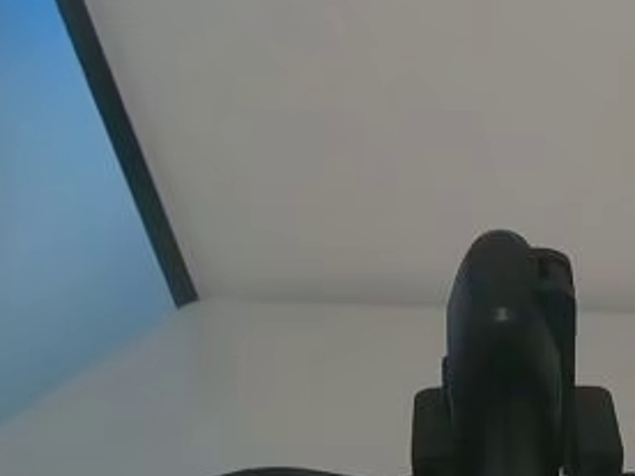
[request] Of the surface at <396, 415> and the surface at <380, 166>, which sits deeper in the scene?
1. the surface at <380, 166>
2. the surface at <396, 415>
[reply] 1
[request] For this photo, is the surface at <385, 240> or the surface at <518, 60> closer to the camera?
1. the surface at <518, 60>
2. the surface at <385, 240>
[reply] 1
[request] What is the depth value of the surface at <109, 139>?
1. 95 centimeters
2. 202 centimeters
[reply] 1
